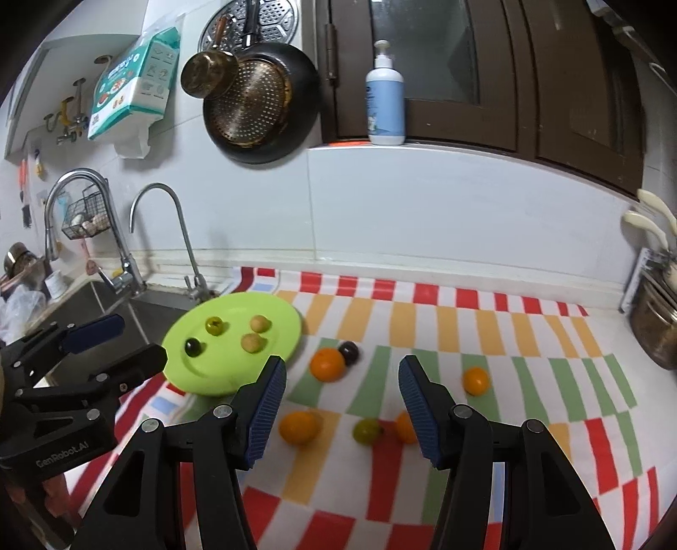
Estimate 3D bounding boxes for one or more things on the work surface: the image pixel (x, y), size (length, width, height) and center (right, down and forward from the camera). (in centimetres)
1. orange fruit: [297, 427]; [4.5, 2.7, 2.6]; [-3.5, 15.0, 22.2] cm
2. orange fruit: [476, 380]; [3.0, 2.5, 2.6]; [15.8, 12.3, 25.2] cm
3. orange fruit: [327, 364]; [4.0, 2.7, 3.3]; [-1.2, 10.9, 28.9] cm

